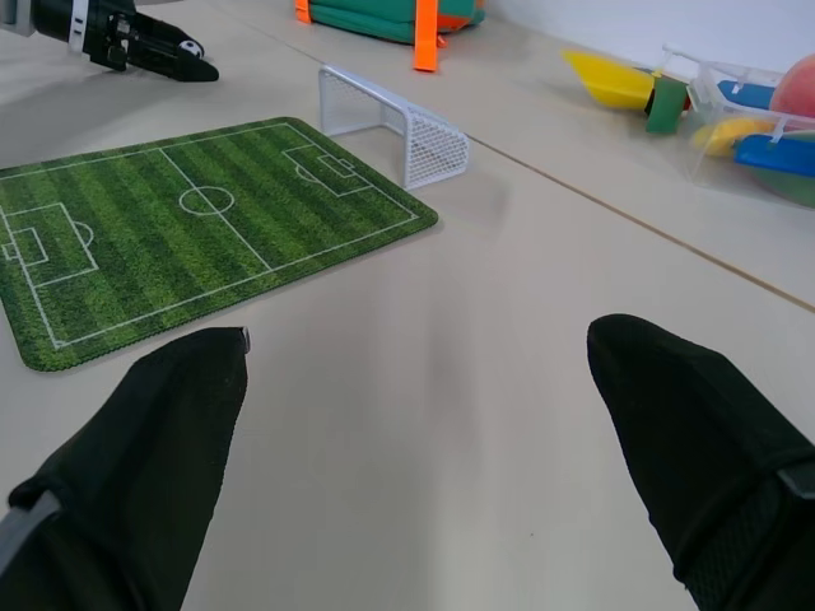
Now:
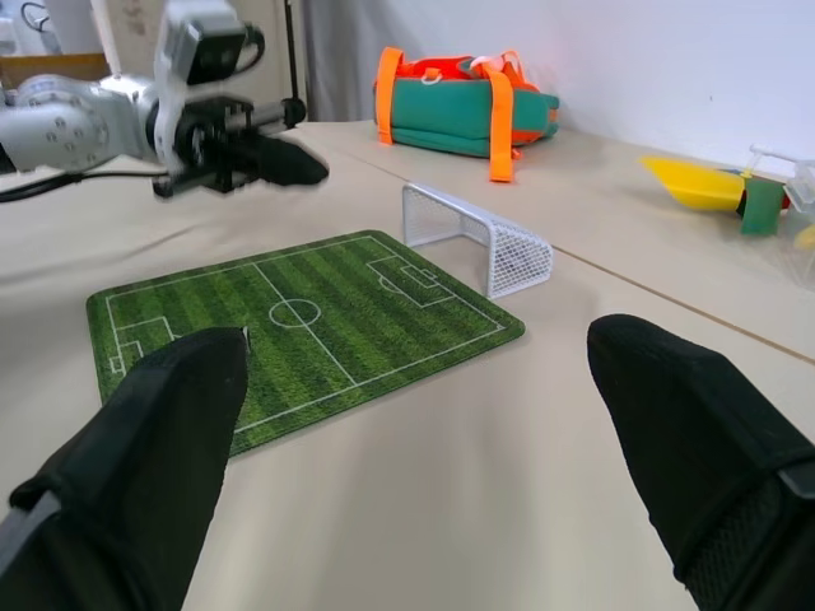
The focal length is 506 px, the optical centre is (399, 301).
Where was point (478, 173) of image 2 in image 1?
[401, 60]
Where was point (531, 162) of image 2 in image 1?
[456, 51]
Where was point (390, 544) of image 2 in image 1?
[304, 409]
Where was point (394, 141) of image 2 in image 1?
[312, 20]
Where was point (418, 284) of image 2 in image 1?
[335, 174]
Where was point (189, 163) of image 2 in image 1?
moved
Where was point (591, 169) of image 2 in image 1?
[515, 62]
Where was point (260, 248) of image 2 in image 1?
[166, 134]
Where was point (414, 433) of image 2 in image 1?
[328, 314]
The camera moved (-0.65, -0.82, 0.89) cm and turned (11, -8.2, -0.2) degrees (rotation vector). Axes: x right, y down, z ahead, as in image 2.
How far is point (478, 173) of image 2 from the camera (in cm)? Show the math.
Same point in image 1: (401, 60)
Lens distortion: small
Without the rotation = (401, 60) rotated by (-11, 8.2, 0.2) degrees = (472, 169)
Parallax in x = 472 - 478 = -6 px, too small to triangulate
Estimated depth ≈ 61.4 cm
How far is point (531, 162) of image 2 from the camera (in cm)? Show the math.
Same point in image 1: (456, 51)
Lens distortion: small
Without the rotation = (456, 51) rotated by (-11, 8.2, 0.2) degrees = (525, 158)
Parallax in x = 525 - 531 = -6 px, too small to triangulate
Estimated depth ≈ 66.5 cm
